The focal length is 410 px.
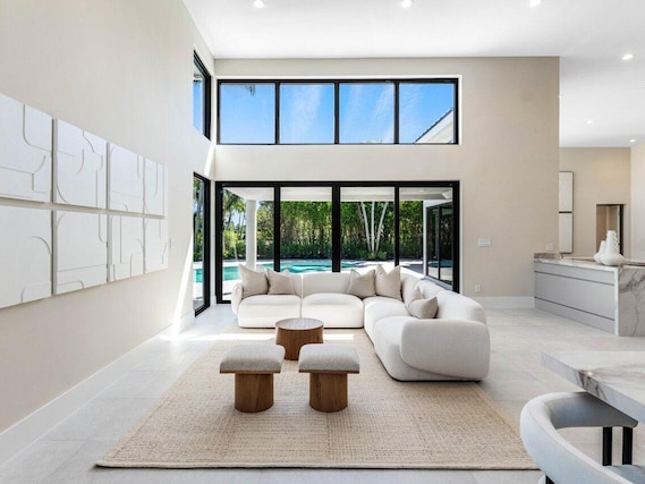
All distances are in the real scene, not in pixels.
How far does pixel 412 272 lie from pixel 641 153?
9.22m

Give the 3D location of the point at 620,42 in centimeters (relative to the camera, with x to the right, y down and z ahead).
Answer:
(444, -297, 619)

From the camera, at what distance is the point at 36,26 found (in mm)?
2533

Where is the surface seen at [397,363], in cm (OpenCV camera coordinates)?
(64, 104, 352)

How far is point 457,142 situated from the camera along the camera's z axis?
7224 millimetres

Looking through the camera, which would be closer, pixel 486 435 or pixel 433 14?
pixel 486 435

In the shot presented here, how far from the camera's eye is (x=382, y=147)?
7215mm

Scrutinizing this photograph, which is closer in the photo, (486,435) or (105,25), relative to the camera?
(486,435)

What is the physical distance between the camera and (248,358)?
2.88 m

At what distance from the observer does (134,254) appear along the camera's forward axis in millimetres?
3804

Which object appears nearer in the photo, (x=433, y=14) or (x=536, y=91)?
(x=433, y=14)

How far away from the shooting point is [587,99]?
8431 mm

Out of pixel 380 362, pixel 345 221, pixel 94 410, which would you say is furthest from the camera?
pixel 345 221

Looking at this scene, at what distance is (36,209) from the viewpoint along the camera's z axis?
2.48 m

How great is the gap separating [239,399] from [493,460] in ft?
5.46

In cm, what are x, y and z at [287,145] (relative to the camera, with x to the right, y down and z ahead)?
(-63, -171, 722)

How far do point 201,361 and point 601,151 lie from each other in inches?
505

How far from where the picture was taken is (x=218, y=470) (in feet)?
7.24

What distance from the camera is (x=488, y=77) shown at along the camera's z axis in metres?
7.10

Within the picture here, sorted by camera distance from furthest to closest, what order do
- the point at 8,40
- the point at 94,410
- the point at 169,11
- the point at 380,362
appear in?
the point at 169,11 → the point at 380,362 → the point at 94,410 → the point at 8,40

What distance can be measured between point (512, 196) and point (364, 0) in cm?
405

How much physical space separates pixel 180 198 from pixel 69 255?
262 centimetres

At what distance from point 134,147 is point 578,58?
704 cm
